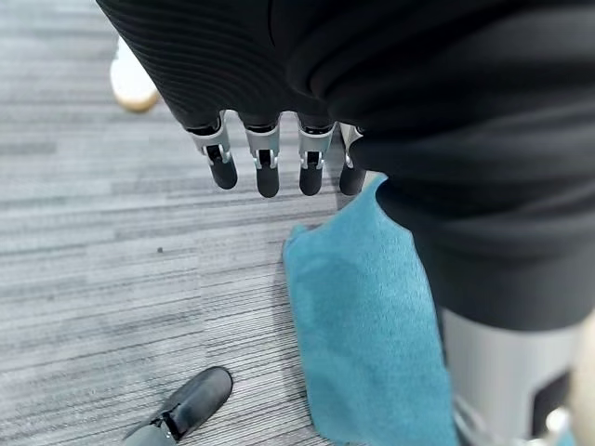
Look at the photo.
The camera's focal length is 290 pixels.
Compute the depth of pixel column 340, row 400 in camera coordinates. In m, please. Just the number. 0.427
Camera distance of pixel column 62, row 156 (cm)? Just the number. 59.9
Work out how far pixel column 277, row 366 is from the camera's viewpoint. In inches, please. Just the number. 21.1
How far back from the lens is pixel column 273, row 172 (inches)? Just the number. 7.1
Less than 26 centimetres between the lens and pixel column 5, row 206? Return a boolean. False
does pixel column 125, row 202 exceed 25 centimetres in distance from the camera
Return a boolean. True
